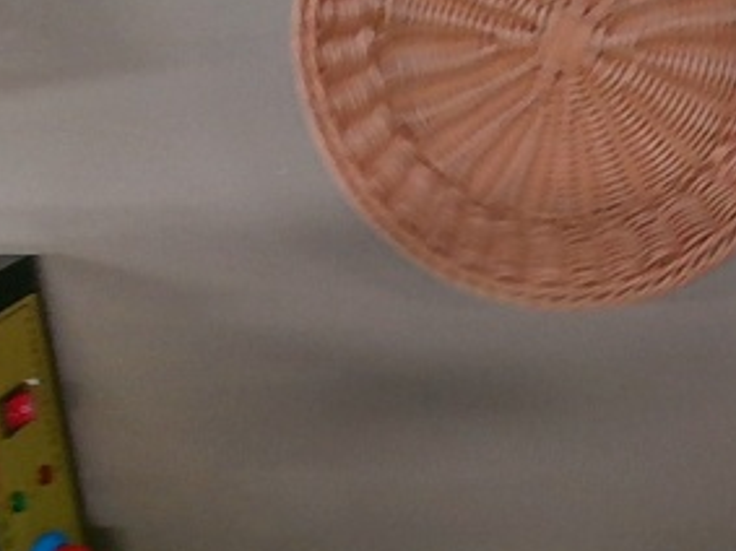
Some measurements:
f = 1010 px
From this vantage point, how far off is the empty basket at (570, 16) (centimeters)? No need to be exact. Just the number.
58

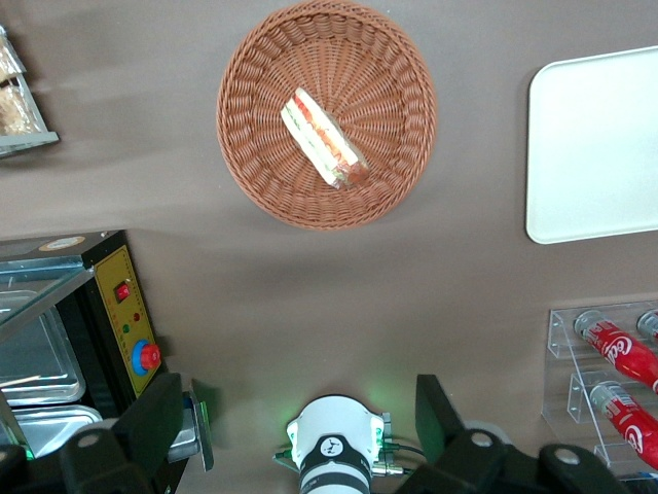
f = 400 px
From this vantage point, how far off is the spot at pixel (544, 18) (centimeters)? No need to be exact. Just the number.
53

